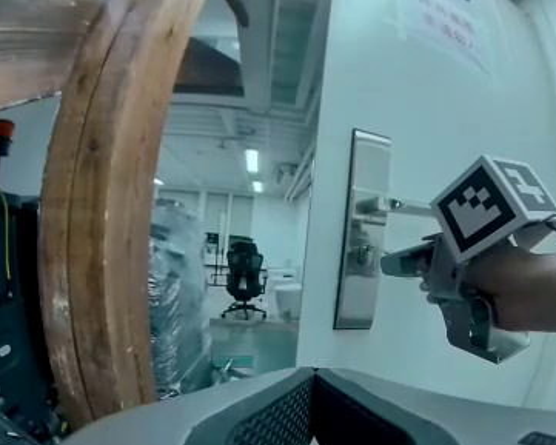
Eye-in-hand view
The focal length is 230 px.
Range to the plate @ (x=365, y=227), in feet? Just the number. 1.1
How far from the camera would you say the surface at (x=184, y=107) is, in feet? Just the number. 8.6
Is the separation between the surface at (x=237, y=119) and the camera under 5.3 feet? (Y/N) N.
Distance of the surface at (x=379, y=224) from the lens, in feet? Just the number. 1.1
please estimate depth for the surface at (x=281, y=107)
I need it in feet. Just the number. 8.3
